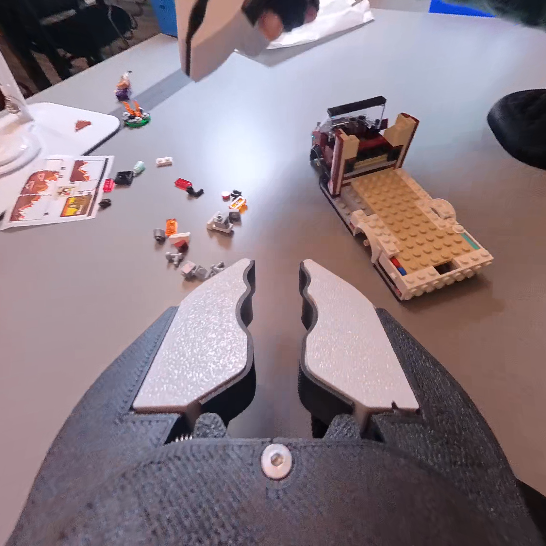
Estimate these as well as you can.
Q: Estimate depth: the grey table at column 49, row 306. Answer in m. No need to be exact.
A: 0.20 m from the camera.
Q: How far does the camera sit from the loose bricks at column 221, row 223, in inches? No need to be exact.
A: Roughly 9 in.
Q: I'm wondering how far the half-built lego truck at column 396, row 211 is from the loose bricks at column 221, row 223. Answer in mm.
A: That's roughly 137 mm.
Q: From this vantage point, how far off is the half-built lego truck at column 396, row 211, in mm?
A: That's 199 mm.
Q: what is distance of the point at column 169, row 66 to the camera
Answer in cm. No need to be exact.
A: Approximately 44 cm.
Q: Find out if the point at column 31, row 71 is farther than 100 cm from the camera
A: yes
